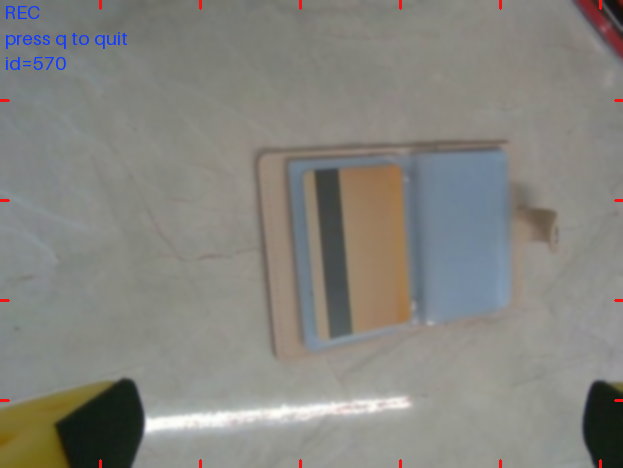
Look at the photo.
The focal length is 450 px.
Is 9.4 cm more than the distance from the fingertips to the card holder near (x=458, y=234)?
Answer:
No
